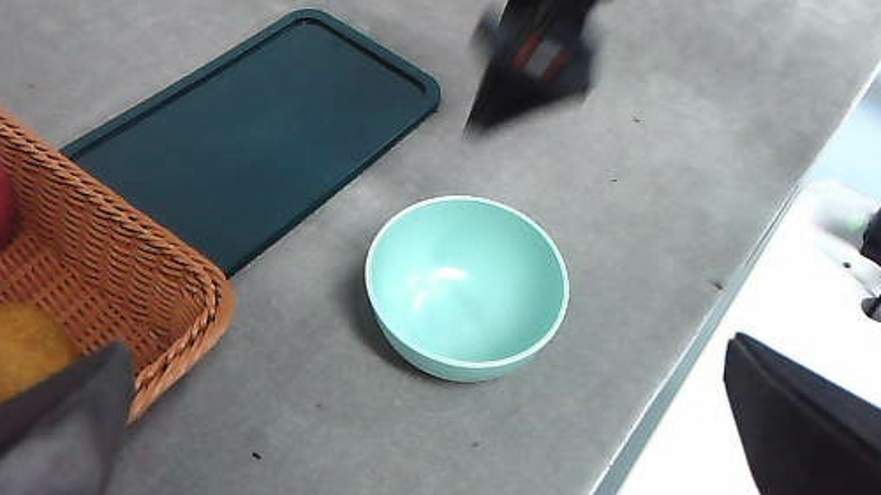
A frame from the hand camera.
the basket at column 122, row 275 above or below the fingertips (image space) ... above
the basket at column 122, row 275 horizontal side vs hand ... left
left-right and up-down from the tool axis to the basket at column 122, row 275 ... left 18.5 cm, then down 15.6 cm
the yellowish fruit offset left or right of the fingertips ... left 21.7 cm
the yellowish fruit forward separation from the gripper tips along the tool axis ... 24.5 cm
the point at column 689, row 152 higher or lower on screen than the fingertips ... higher
